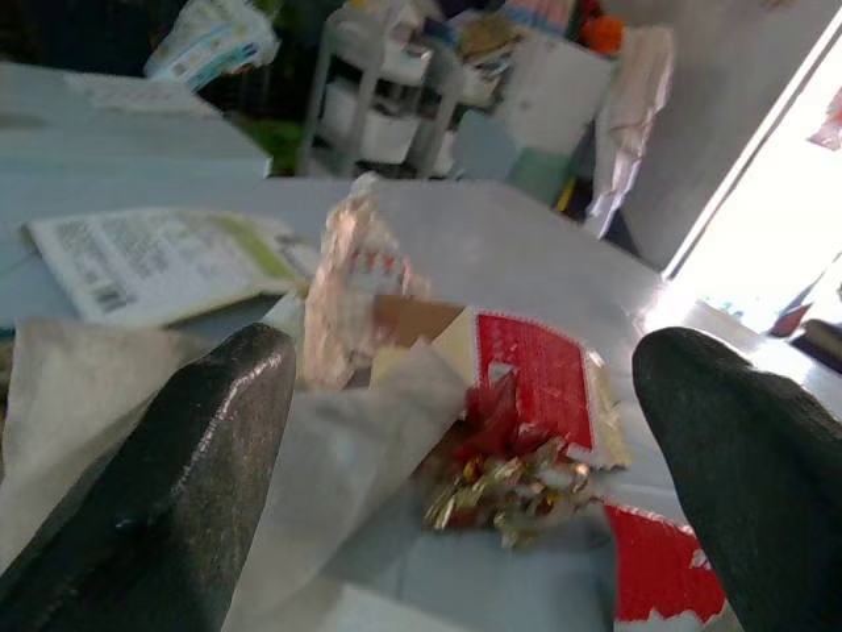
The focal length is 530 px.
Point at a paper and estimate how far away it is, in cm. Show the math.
Position in the image: (145, 266)
Edges: (57, 277), (312, 250)
Apparent span = √((312 − 57)² + (277 − 250)²) = 256 px
Real span ≈ 13.6 cm
Distance from the camera = focal length × real span / apparent span = 530 × 13.6 / 256 = 28.2 cm
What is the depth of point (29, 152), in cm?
85.0
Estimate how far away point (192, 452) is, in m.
0.062
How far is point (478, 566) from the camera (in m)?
0.206
